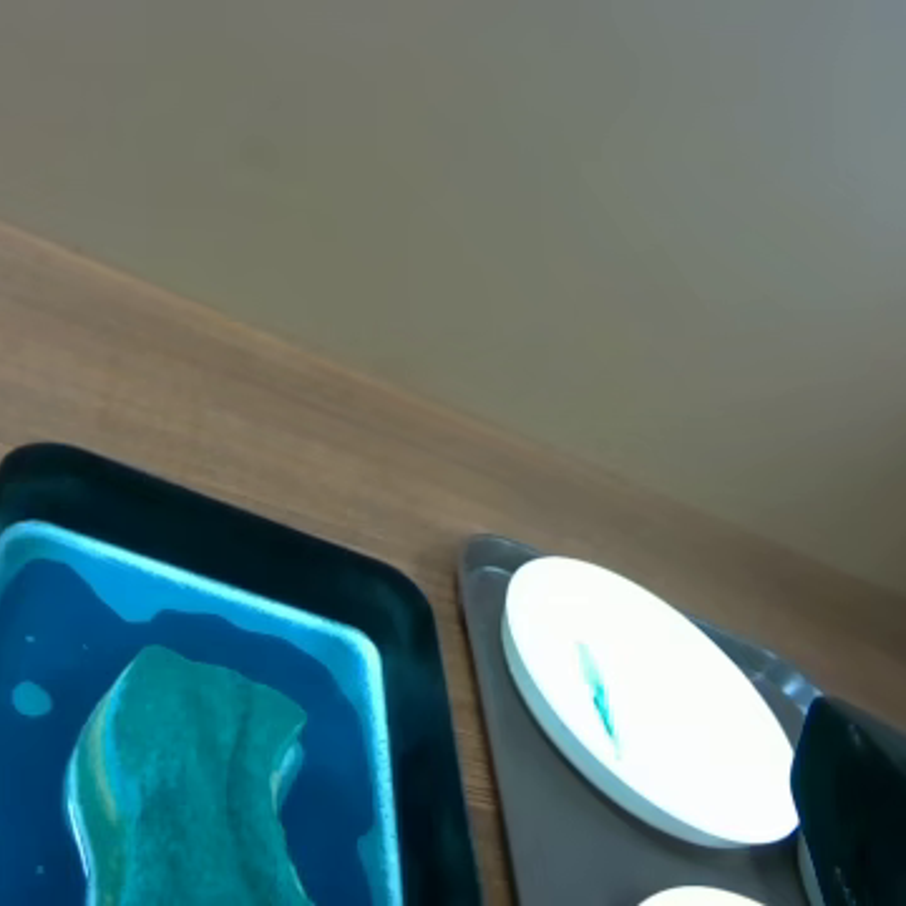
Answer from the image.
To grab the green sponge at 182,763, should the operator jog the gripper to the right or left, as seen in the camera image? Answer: left
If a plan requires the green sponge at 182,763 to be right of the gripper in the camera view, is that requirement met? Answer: no
